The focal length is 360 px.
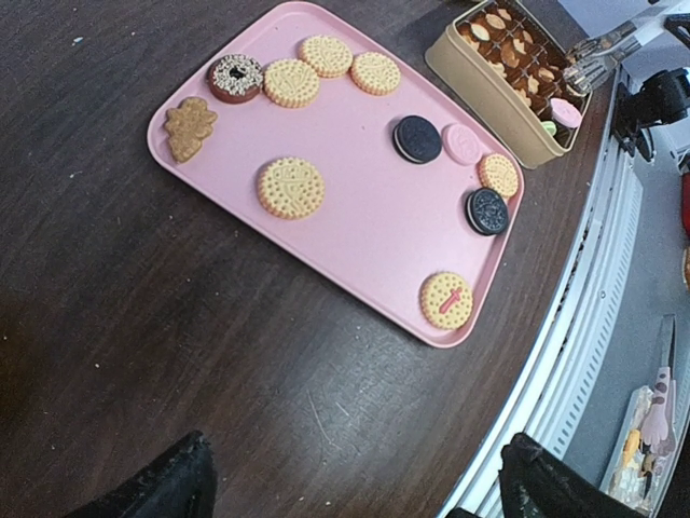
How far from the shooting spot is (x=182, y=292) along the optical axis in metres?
0.232

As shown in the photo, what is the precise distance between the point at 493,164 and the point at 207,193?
266mm

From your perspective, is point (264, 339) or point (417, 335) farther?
point (417, 335)

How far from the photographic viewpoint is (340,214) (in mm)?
278

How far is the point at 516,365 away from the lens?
1.071 feet

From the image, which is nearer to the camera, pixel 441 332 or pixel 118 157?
pixel 118 157

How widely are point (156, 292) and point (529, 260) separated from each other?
34.6cm

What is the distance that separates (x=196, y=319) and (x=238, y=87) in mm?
176

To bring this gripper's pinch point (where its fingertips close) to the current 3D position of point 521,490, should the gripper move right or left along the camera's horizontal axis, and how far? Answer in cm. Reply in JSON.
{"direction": "right", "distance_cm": 4.3}

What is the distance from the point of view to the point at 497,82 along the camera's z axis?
309 millimetres

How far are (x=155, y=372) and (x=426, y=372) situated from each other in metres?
0.209

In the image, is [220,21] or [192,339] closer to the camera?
[192,339]

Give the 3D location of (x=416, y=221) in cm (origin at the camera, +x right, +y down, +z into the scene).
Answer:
(5.3, -4.1, 30.2)

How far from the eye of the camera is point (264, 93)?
0.268 meters

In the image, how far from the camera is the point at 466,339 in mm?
308

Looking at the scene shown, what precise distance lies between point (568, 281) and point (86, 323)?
1.532 feet

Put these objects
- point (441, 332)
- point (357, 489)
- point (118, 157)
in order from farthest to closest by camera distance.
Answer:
point (441, 332), point (357, 489), point (118, 157)

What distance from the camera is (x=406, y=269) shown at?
0.293 m

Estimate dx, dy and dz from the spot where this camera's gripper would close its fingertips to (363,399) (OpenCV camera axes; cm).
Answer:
(0.6, 4.6, 17.4)

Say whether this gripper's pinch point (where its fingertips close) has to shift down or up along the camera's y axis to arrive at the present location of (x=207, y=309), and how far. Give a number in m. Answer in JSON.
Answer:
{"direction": "up", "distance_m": 0.026}

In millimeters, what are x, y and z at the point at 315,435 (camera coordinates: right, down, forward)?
(-29, 122, 249)

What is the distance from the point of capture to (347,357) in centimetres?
26.7

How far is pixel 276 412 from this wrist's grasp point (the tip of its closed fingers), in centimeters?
16.7

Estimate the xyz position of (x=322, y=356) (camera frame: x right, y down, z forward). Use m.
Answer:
(-0.023, 0.063, 0.261)

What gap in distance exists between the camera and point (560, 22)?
49.9 cm

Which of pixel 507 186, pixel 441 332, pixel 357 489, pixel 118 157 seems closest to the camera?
pixel 118 157

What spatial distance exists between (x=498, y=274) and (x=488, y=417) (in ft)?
0.447
